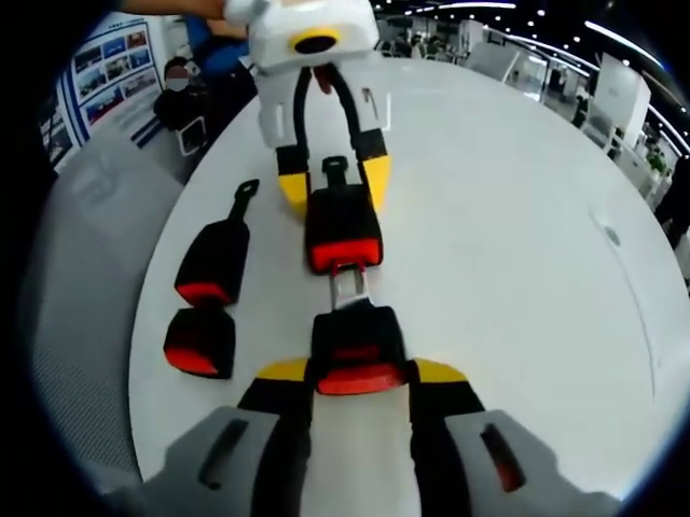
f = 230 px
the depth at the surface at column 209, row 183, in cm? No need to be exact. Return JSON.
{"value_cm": 26}
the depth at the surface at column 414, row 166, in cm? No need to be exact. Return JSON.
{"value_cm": 23}
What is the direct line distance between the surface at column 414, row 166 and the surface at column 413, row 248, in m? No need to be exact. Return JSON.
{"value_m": 0.12}
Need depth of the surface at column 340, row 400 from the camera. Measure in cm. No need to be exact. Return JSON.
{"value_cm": 12}
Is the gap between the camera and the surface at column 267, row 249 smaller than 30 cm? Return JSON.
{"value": true}
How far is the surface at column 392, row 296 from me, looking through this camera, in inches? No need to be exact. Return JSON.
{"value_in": 6}
